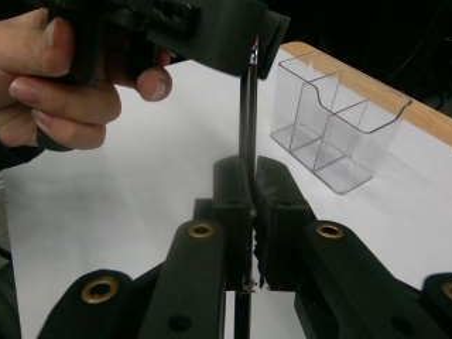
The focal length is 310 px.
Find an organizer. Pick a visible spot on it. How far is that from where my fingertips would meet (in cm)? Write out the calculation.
Where the fingertips would meet: pixel (241, 187), depth ≈ 11.2 cm
Organizer: pixel (326, 133), depth ≈ 31.2 cm
Forward = object depth - fingertip depth = 31.2 - 11.2 = 20.0 cm
Right of the fingertips ≈ 10.3 cm
Down from the fingertips ≈ -4.3 cm
Distance = √(forward² + right² + down²) = √(20.0² + 10.3² + (-4.3)²) = 22.9 cm
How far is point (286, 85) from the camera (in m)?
0.338
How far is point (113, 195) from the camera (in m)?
0.336
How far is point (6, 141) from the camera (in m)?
0.189
